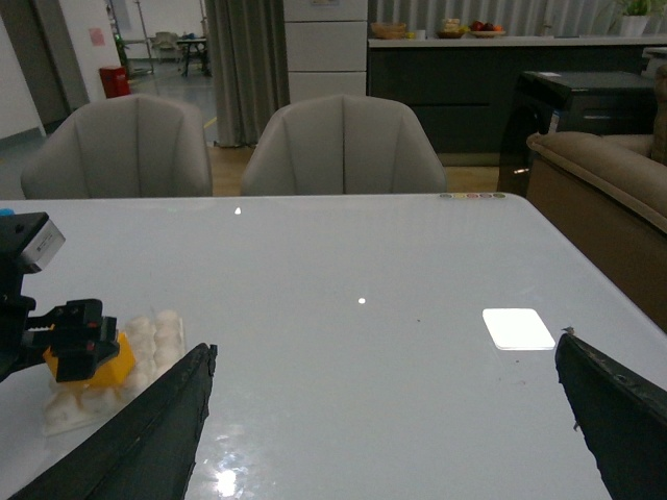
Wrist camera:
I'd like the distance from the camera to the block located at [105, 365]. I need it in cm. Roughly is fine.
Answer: 36
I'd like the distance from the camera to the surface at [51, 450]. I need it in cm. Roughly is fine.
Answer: 36
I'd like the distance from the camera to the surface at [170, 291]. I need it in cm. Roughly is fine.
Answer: 58
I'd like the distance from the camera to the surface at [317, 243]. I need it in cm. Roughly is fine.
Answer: 71
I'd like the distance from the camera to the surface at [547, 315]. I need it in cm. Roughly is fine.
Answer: 53
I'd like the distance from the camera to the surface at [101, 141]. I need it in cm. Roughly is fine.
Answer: 100
